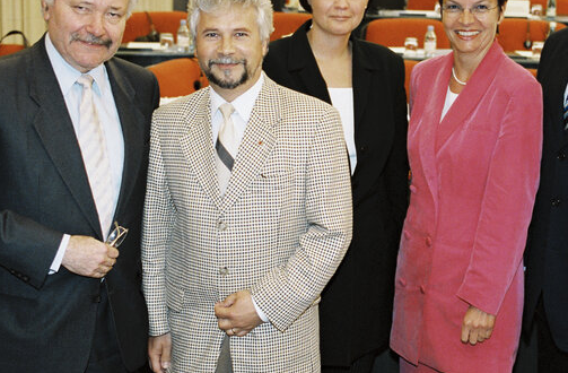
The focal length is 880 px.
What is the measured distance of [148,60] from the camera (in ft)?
23.1

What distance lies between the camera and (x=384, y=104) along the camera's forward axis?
2.61 m

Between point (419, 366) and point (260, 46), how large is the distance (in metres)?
1.05

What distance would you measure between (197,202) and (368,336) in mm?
812

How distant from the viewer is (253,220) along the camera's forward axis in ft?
6.97

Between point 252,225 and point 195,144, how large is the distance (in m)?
0.25

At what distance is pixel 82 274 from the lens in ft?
6.74

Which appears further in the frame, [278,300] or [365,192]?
[365,192]

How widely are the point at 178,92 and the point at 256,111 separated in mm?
2787

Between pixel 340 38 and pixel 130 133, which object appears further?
pixel 340 38

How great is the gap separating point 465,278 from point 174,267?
77 cm

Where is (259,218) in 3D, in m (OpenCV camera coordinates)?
(-0.06, 0.08, 2.13)

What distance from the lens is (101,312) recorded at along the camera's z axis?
2227 mm

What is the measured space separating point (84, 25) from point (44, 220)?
1.58ft

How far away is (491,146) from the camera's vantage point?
2.34m

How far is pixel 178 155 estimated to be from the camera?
2185mm

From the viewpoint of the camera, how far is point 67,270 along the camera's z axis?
7.04 feet

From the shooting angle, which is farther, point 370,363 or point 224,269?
point 370,363

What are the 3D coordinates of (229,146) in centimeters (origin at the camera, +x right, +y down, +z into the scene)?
(-13, -10, 218)

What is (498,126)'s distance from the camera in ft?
7.68

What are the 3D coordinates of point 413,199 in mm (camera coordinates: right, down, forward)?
(370, 37, 2508)
